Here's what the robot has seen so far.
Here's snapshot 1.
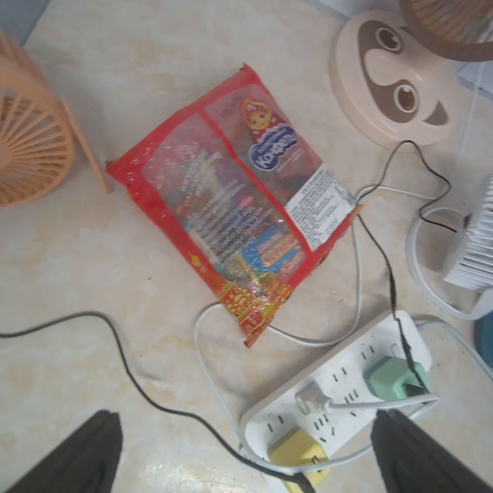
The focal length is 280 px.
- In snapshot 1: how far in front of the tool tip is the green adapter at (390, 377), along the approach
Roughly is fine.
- 125 mm
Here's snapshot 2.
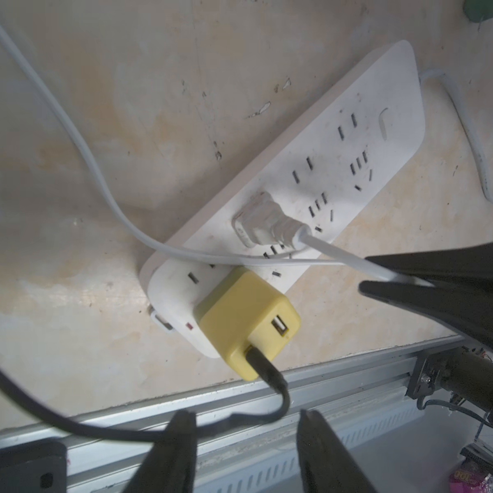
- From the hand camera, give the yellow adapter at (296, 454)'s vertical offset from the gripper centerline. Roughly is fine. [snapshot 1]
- down: 161 mm
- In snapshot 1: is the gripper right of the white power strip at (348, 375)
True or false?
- false
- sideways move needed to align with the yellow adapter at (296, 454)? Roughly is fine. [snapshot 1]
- right: 53 mm
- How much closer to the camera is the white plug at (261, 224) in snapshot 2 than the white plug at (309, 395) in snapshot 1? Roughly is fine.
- 124 mm
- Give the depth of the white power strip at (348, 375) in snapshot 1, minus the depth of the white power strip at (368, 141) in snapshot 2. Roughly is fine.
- 107 mm
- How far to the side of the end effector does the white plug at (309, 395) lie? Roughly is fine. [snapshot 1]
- right: 72 mm
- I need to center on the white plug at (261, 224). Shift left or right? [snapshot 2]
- right
